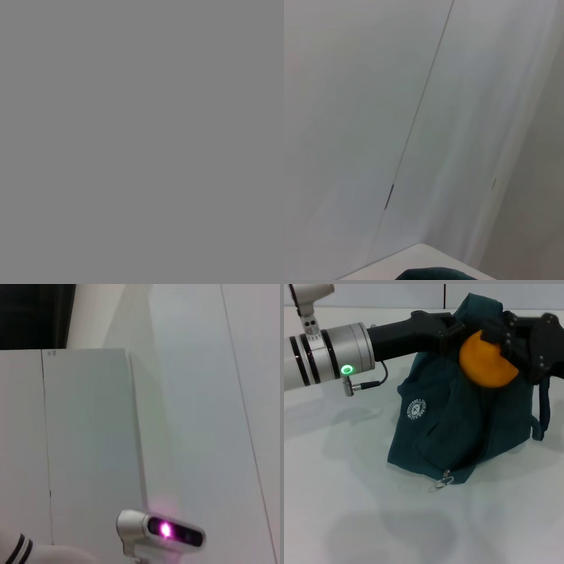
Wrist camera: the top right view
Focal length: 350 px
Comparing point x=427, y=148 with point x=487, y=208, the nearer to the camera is point x=427, y=148.
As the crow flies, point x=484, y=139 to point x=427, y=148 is 36.6 cm.
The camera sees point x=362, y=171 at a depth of 48.1 cm.
